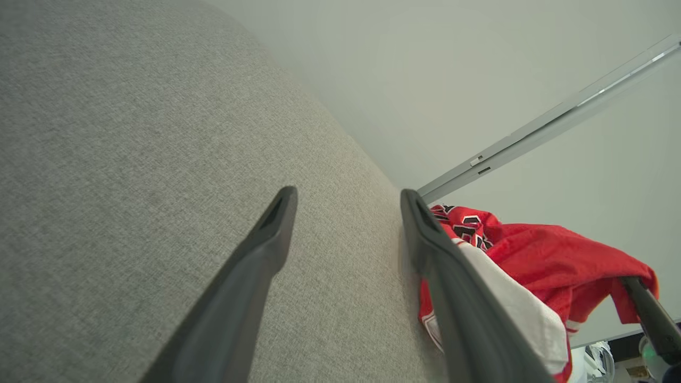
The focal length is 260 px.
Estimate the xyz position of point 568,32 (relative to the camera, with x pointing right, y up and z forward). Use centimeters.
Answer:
(45.6, 30.4, 49.1)

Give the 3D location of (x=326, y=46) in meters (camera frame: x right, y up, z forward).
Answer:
(-0.029, 0.294, 0.548)

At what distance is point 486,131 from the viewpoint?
2.096 ft

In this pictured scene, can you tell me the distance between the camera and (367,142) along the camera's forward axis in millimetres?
686

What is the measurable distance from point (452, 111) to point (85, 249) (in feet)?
2.18

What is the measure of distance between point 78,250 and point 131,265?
22mm

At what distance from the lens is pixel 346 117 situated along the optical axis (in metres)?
0.65

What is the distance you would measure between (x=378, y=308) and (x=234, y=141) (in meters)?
0.19

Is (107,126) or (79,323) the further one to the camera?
(107,126)

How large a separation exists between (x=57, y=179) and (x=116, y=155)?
2.9 cm

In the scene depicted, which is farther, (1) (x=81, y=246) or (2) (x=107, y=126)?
(2) (x=107, y=126)

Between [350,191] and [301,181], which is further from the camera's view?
[350,191]

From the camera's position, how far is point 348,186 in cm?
29.9

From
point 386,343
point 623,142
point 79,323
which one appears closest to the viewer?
point 79,323

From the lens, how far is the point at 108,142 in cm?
14.0

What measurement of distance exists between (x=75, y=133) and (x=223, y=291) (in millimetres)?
139

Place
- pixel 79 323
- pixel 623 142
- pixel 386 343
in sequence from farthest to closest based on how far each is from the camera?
1. pixel 623 142
2. pixel 386 343
3. pixel 79 323

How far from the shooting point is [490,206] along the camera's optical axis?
734 mm

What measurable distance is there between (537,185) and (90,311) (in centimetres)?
84.5

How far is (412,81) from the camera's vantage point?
579mm

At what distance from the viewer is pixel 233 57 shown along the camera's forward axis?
267 millimetres

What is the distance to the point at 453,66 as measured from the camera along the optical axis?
552mm

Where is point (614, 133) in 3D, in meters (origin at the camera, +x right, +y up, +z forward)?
(0.640, 0.119, 0.572)
